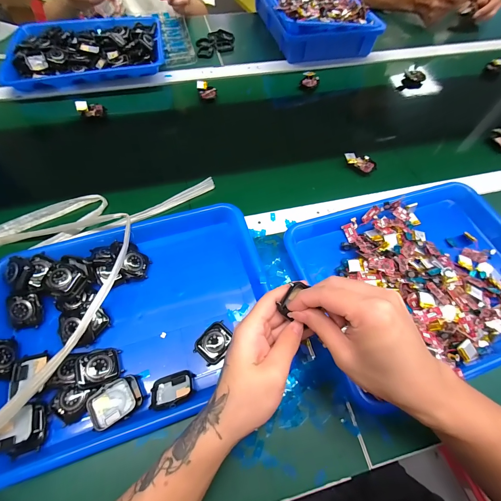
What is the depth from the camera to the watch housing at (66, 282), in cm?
32.5
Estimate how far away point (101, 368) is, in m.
0.287
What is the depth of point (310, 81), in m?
0.599
